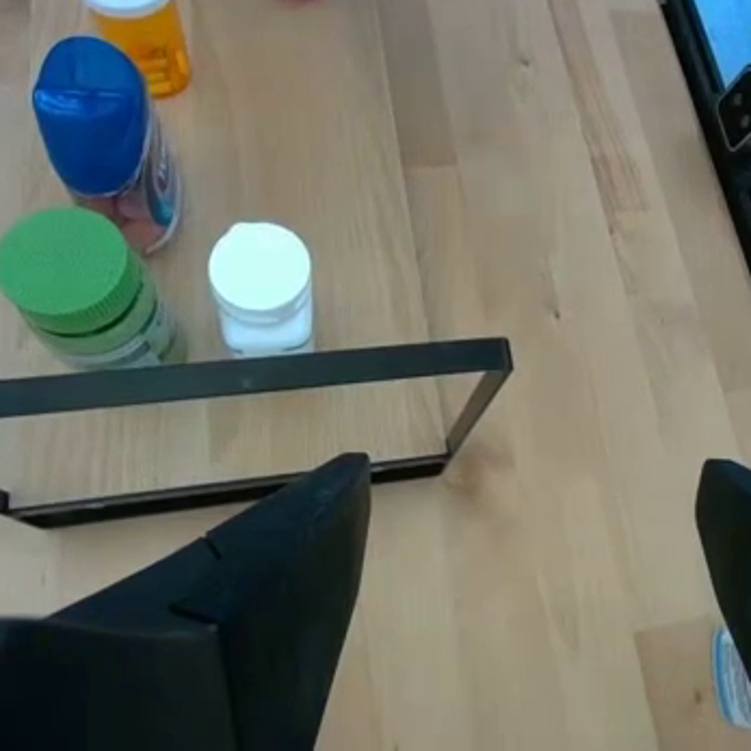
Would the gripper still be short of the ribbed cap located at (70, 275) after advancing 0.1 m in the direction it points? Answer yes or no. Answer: yes
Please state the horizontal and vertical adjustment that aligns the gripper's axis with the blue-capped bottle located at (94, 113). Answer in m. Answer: 0.162 left, 0.056 up
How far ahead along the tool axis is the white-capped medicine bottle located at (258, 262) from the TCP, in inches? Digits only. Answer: 7.0
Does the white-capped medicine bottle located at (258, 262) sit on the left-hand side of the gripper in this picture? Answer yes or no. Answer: yes
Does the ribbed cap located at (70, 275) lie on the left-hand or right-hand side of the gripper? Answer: left
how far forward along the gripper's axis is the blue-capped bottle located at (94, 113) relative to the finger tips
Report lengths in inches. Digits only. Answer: 7.8
